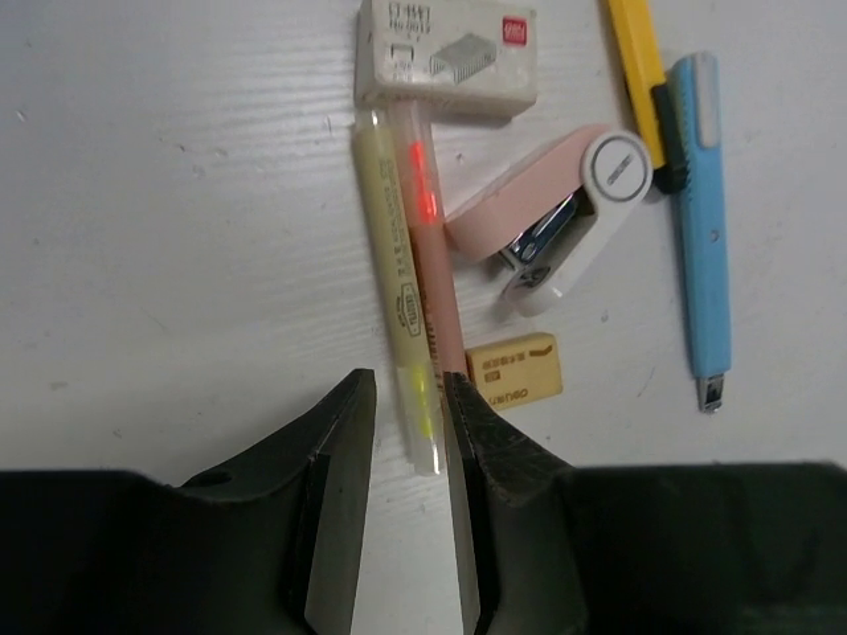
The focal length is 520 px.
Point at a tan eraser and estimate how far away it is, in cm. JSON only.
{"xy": [516, 371], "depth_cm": 17.6}
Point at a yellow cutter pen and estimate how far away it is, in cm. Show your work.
Position in the image: (637, 66)
Endpoints: (630, 99), (668, 90)
Apparent size = √((668 - 630)² + (99 - 90)²) = 39 px
Physical size ≈ 1.3 cm
Distance = focal length × physical size / apparent size = 520 × 1.3 / 39 = 17.3 cm
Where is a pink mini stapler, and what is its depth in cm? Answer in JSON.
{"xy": [556, 218], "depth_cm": 16.7}
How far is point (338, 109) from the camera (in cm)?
16.2
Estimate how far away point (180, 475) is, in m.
0.16
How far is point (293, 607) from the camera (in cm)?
7.1
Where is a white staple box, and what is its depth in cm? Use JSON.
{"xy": [447, 53], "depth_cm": 15.5}
